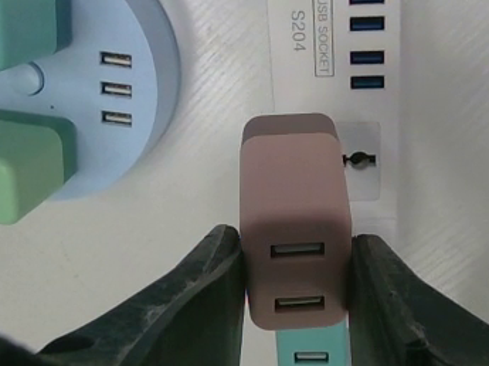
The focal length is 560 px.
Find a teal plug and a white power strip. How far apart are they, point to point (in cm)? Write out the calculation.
Teal plug: at (309, 352), depth ≈ 20.3 cm
White power strip: at (332, 3), depth ≈ 19.9 cm
Offset in the image plane ≈ 12.6 cm
Depth offset = 20.3 − 19.9 = 0.4 cm
Straight-line distance = √(offset in the image plane² + depth offset²) = √(12.6² + 0.4²) = 12.6 cm
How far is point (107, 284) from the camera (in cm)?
29.1
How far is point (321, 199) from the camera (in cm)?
12.9
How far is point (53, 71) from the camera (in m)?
0.217
